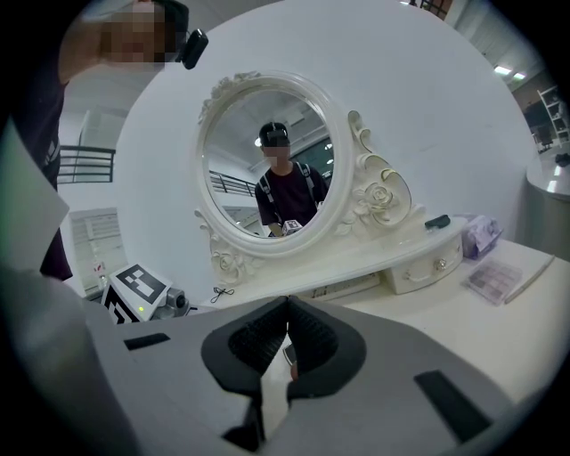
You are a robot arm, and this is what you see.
Compute the depth of the surface at (x=380, y=200) in camera coordinates. Measure in inches. Roughly is fine. Write numbers in words.
eleven inches

Check which of the surface at (x=265, y=283) and the surface at (x=388, y=146) is farther from the camera.
the surface at (x=265, y=283)

Find out if the surface at (x=202, y=171) is farther than 10 inches from the camera
Return a boolean.
true

Identify the one closer to the camera: the surface at (x=174, y=232) or the surface at (x=337, y=246).
the surface at (x=337, y=246)

Find the distance between the surface at (x=344, y=157) and the camera. Measure in inches. Roughly is fine. Write numbers in words.
twelve inches

how far apart the surface at (x=202, y=171) and the surface at (x=174, y=232)
Measure in inches. Roughly is fine. Write numbers in words.
fifteen inches

